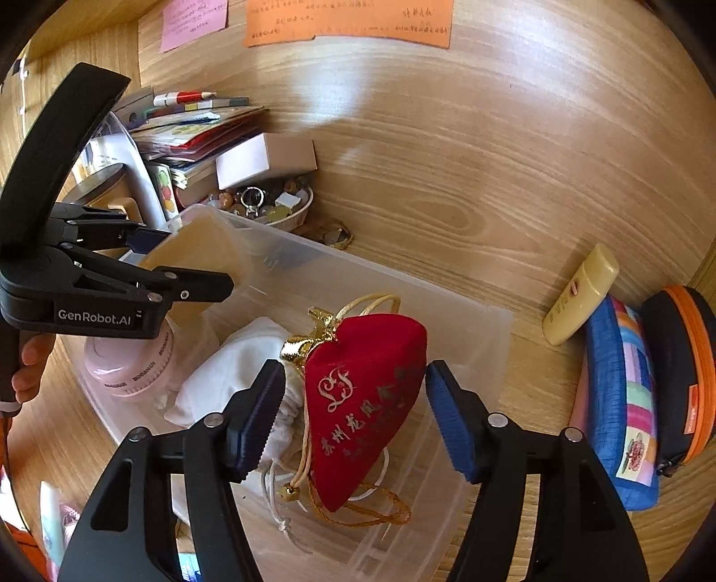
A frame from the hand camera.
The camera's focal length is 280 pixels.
> depth of the white pouch at (232, 372)
approximately 5.0 inches
> What's the as-the-crow-flies distance from the point at (183, 177) to the yellow bottle at (581, 296)?
approximately 14.3 inches
> How far from the camera would you say the red pouch at (364, 403) is?
approximately 3.8 inches
